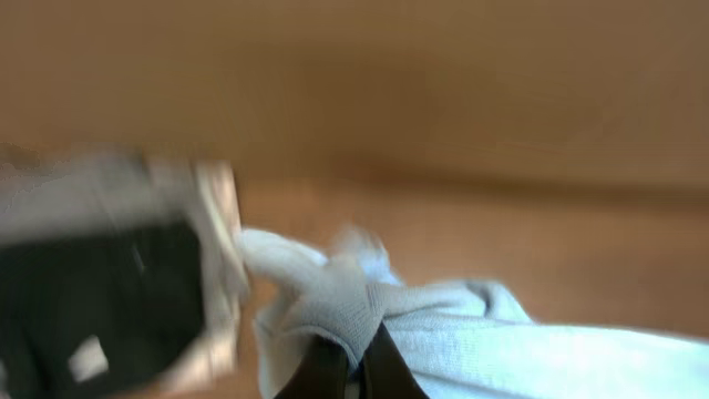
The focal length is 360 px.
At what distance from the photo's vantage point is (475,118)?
363 mm

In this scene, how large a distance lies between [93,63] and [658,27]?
1.536ft

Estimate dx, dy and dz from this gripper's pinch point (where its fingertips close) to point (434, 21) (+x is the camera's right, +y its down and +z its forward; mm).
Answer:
(59, -167, 171)

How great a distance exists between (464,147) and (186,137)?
12.94 inches

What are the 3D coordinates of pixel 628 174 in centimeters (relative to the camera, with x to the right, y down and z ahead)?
(33.1, -3.2, 43.4)

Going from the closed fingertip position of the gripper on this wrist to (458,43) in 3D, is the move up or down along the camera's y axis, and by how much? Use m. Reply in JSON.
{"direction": "up", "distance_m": 0.158}

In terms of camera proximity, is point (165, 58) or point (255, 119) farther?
point (255, 119)

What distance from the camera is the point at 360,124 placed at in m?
0.385

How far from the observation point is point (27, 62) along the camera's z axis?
33.3 centimetres

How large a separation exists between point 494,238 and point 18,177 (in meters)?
0.595

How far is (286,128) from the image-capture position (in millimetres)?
401

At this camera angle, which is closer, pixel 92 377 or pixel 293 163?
pixel 92 377

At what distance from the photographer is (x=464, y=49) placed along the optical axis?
28.8cm

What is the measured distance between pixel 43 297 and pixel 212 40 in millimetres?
294

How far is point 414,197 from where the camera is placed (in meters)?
0.520

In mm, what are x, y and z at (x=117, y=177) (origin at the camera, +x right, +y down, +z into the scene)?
(-279, -27, 418)

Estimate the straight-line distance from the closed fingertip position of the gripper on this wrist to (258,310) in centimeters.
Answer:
38.3

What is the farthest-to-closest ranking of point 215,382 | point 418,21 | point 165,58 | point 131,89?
point 215,382 > point 131,89 > point 165,58 > point 418,21

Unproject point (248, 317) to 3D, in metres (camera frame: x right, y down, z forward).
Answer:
(-0.132, 0.143, 0.440)

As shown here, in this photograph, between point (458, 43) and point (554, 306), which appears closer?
point (458, 43)

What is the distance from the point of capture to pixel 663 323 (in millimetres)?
443

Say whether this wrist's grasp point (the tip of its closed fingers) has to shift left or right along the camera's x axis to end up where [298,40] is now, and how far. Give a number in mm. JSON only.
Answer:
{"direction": "left", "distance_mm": 46}

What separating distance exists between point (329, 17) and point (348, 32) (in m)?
0.019

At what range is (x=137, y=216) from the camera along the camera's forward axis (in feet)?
1.294

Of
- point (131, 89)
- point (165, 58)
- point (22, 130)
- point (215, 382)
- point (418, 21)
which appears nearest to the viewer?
point (418, 21)

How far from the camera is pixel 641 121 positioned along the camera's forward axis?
0.350 metres

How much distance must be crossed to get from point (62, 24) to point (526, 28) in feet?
1.203
